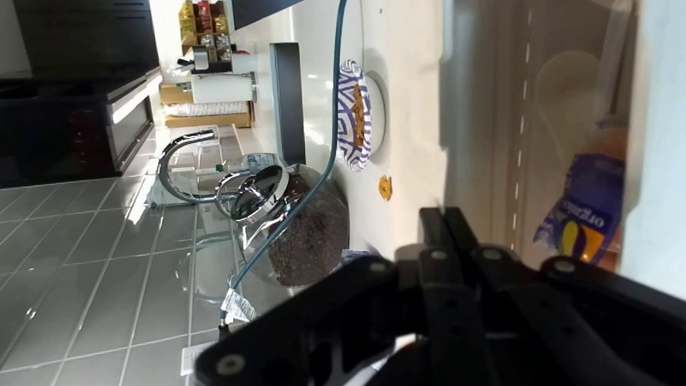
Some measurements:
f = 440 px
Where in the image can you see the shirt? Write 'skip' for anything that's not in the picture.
skip
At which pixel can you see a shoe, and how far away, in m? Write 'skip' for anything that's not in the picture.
skip
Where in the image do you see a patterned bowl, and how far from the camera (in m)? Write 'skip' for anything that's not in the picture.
column 352, row 119, 0.7 meters
